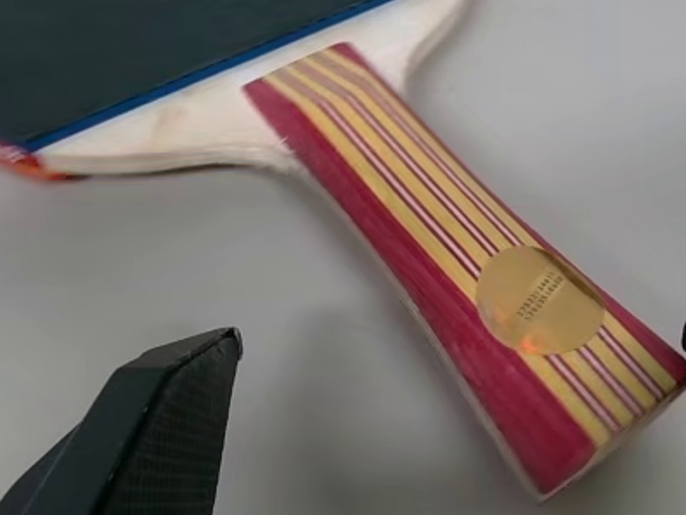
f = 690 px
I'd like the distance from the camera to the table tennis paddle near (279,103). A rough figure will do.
From where the picture was taken, the table tennis paddle near (279,103) is about 15 centimeters away.

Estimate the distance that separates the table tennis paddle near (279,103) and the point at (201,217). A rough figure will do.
The table tennis paddle near (279,103) and the point at (201,217) sit about 3 centimeters from each other.

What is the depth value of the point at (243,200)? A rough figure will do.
The distance from the camera to the point at (243,200) is 15 centimeters.

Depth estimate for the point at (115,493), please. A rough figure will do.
Looking through the camera, the point at (115,493) is about 6 centimeters away.

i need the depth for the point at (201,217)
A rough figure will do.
Seen from the camera, the point at (201,217) lies at a depth of 15 centimeters.

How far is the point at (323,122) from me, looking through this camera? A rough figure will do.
The estimated depth of the point at (323,122) from the camera is 14 centimeters.

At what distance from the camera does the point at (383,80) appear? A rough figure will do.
The distance between the lens and the point at (383,80) is 15 centimeters.

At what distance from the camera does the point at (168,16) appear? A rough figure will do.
The point at (168,16) has a depth from the camera of 16 centimeters.

